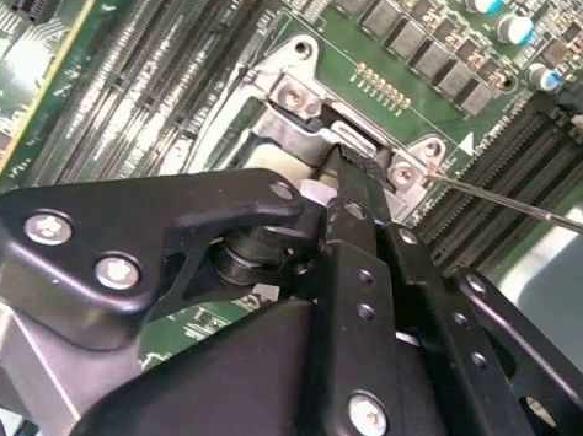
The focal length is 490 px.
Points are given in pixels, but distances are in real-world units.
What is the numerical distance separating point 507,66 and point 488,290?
80 mm

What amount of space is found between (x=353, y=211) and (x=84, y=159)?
9.1 centimetres

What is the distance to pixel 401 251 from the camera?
4.77 inches

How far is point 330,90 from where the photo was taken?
15.6cm

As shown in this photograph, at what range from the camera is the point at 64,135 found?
0.155m

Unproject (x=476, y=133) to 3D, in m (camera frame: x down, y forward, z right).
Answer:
(-0.030, 0.167, 0.065)

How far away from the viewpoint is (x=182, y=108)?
155 mm

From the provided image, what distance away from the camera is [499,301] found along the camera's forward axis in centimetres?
12.0

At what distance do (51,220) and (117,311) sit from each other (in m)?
0.019

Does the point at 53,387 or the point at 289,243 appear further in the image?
the point at 289,243

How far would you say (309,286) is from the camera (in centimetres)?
10.2

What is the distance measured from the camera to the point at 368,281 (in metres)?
0.096

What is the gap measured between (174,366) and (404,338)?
4.8 cm

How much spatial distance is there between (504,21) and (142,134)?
12.0cm

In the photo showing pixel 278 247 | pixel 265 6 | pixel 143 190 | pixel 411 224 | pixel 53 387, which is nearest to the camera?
pixel 53 387

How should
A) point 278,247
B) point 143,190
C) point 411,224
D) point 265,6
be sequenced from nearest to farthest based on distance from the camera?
1. point 143,190
2. point 278,247
3. point 265,6
4. point 411,224

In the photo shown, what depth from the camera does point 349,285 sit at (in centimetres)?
9.0

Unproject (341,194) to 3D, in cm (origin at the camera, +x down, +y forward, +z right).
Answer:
(-0.6, 13.2, 1.4)

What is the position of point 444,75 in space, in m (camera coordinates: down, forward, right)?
(-0.045, 0.151, 0.049)

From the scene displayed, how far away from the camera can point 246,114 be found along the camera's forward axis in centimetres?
15.7

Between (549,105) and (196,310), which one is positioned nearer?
(549,105)

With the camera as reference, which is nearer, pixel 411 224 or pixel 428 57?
pixel 428 57

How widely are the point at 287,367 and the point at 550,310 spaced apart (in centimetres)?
13.9
